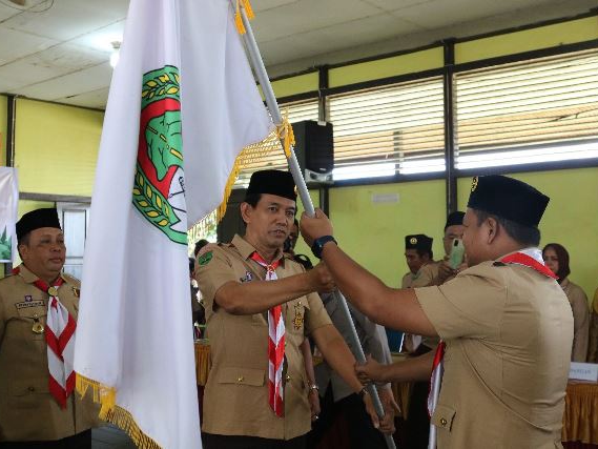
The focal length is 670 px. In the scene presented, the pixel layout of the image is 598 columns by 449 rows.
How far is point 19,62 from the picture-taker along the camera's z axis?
305 inches

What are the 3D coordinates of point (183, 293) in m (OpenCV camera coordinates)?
(-0.27, 0.16, 1.57)

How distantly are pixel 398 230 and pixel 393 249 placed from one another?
0.73 feet

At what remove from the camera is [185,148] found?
72.4 inches

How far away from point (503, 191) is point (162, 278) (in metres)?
1.03

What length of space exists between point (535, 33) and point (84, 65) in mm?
5071

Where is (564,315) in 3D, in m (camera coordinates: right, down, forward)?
(0.79, 0.27, 1.95)

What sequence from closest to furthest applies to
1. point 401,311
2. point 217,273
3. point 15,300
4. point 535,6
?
point 401,311, point 217,273, point 15,300, point 535,6

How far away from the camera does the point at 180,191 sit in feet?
5.25

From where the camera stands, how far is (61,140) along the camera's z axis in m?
9.82

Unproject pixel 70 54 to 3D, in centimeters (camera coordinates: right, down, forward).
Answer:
(-254, -190, 746)

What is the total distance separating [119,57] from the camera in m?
1.60

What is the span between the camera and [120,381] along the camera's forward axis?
1.55m

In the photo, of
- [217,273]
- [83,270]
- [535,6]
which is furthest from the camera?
[535,6]

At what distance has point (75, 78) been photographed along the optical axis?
27.9 feet

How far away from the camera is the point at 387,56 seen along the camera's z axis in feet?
23.9

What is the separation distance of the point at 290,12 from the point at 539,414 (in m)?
5.11

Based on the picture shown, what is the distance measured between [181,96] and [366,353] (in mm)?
2352

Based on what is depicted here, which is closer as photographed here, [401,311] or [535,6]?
[401,311]

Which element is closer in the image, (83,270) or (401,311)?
(83,270)

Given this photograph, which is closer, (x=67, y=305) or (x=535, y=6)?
(x=67, y=305)

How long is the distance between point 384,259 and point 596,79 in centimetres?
283

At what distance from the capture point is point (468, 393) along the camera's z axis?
6.26ft
